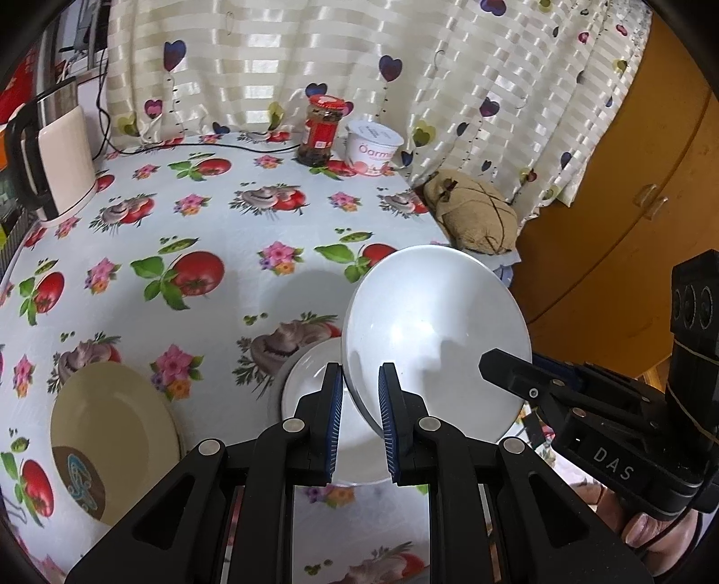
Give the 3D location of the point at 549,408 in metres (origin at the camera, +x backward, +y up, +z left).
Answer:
(-0.097, -0.048, -0.087)

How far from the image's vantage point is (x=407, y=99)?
0.460 m

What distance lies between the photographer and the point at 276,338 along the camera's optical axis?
269mm

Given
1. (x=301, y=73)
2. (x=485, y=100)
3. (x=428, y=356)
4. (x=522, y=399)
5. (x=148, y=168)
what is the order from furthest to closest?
(x=485, y=100) > (x=301, y=73) > (x=148, y=168) > (x=428, y=356) > (x=522, y=399)

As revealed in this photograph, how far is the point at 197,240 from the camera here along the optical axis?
1.007ft

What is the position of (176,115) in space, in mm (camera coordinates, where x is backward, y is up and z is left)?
(-372, 376, 366)

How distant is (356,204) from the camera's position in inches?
17.25

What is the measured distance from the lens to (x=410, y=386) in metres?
0.161

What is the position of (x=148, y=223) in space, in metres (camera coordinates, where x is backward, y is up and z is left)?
(-0.296, 0.110, 0.293)

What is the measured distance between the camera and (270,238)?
0.342 metres

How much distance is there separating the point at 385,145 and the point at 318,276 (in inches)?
11.82

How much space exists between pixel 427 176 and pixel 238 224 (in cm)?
58.2

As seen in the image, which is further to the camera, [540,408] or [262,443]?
[540,408]

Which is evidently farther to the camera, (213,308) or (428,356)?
(213,308)

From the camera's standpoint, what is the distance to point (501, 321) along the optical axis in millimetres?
156

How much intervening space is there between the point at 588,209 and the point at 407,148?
0.664 m

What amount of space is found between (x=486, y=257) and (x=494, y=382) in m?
0.672

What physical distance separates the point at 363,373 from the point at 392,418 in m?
0.051

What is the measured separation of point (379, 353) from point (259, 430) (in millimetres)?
144

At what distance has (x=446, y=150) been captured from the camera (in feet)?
2.069

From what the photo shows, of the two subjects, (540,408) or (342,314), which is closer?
(540,408)

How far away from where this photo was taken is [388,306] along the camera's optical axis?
15.6cm

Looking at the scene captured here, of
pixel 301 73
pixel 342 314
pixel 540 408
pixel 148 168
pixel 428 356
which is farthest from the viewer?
pixel 301 73
